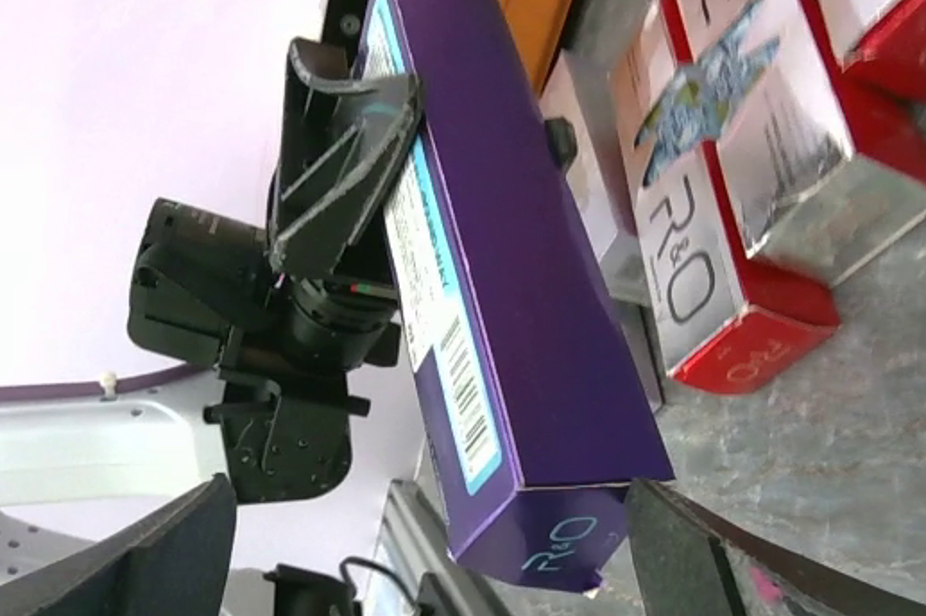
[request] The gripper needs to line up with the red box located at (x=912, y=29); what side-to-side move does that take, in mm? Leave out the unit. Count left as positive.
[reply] -133
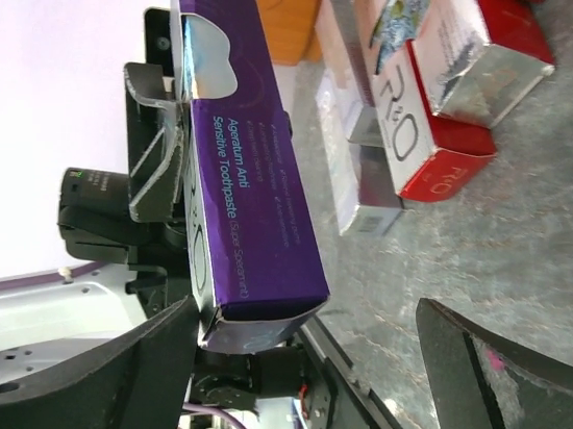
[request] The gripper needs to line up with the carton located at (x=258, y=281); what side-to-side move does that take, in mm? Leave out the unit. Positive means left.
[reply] +15
